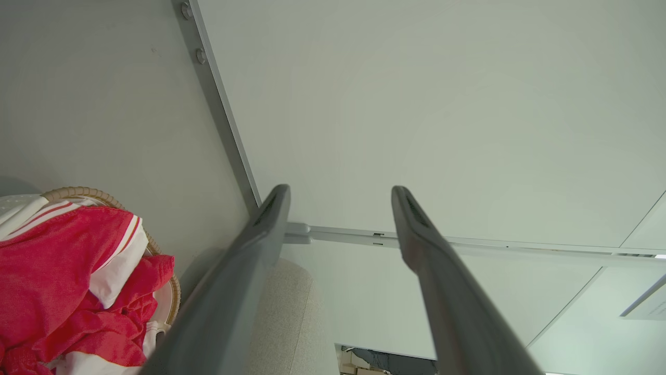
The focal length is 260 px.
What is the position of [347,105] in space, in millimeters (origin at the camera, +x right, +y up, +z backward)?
(29, 214, -592)

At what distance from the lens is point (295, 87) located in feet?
1.940

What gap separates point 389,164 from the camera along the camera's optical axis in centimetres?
65.5

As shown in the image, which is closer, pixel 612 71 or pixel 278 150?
pixel 612 71

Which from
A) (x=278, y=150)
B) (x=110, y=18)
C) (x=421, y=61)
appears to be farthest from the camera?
(x=278, y=150)

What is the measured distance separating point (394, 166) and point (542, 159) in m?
0.326

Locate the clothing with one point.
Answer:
(68, 276)

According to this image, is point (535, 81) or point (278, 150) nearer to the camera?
point (535, 81)

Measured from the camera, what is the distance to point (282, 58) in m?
0.561

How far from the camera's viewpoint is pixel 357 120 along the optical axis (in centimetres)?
60.7

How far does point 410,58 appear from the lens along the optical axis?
0.509 meters

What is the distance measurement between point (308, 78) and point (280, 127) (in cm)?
14.4

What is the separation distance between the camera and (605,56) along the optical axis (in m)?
0.410

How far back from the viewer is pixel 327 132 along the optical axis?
64.2 centimetres

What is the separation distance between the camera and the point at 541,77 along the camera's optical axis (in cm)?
46.2

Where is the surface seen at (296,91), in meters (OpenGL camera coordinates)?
(-0.089, 0.250, -0.596)

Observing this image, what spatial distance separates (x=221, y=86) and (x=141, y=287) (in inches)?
18.84

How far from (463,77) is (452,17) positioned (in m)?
0.110
